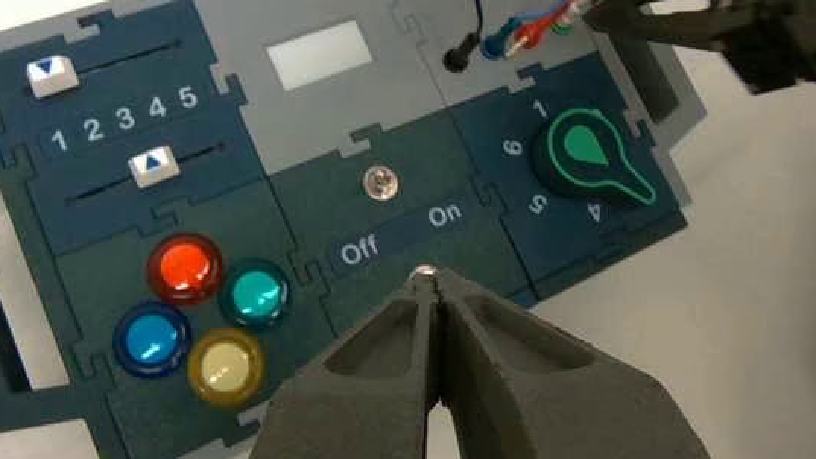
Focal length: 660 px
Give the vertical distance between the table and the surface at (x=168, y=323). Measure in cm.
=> 9.3 centimeters
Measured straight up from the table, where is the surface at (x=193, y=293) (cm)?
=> 9.3 centimeters
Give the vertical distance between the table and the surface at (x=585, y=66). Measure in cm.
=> 8.6 centimeters
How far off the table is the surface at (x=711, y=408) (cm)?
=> 0.0 centimeters
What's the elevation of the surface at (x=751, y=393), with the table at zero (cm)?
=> 0.0 centimeters
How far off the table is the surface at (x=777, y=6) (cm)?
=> 21.9 centimeters
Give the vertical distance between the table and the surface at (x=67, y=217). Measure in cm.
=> 8.7 centimeters
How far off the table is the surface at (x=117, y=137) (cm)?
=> 8.7 centimeters
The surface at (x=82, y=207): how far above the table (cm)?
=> 8.7 centimeters
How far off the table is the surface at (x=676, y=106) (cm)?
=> 8.6 centimeters
